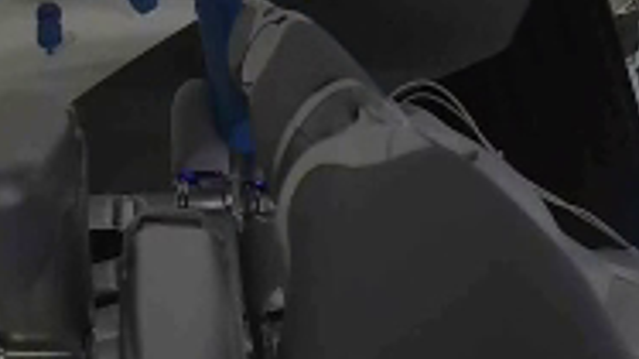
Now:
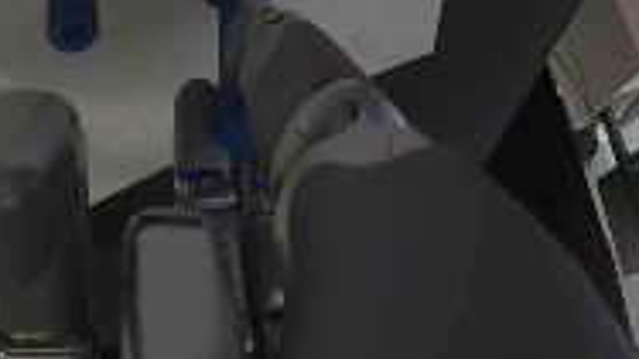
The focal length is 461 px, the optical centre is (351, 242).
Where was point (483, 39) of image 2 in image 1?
out of view
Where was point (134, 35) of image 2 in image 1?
out of view
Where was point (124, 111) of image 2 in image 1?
out of view
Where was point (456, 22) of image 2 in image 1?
out of view
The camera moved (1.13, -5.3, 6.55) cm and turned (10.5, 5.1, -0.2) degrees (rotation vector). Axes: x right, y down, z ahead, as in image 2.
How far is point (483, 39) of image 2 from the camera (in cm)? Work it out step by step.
In image 1: out of view, so can't triangulate
Depth by eye ≈ 25.0 cm
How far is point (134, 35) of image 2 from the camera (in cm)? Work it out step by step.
In image 1: out of view, so can't triangulate
Depth by eye ≈ 13.6 cm
